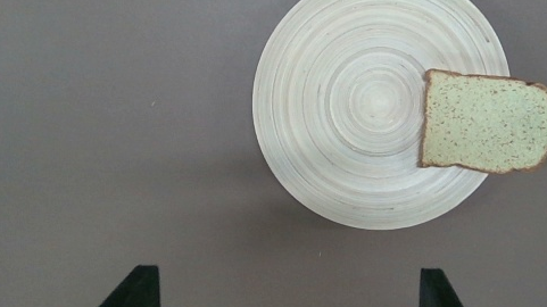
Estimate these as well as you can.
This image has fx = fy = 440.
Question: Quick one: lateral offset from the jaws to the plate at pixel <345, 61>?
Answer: right: 4.0 cm

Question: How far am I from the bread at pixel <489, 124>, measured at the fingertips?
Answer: approximately 38.9 cm

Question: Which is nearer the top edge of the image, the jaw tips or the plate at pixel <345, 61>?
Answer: the plate at pixel <345, 61>

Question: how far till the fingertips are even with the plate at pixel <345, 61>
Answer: approximately 36.9 cm

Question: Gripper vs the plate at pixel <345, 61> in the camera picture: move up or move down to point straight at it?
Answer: up

